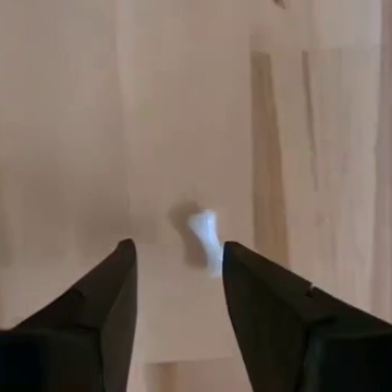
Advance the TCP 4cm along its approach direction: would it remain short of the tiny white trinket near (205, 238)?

No.

